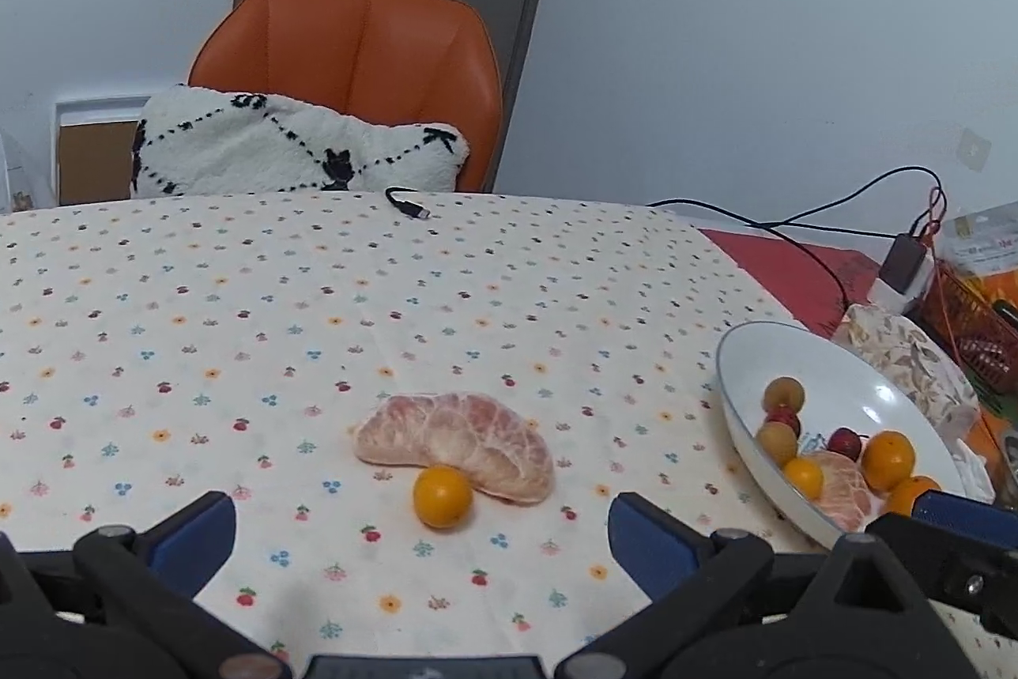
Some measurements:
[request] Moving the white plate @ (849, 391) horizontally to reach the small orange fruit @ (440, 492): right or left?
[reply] left
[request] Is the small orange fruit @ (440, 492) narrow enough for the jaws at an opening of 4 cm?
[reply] yes
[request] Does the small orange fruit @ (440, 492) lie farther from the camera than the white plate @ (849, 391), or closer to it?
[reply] closer
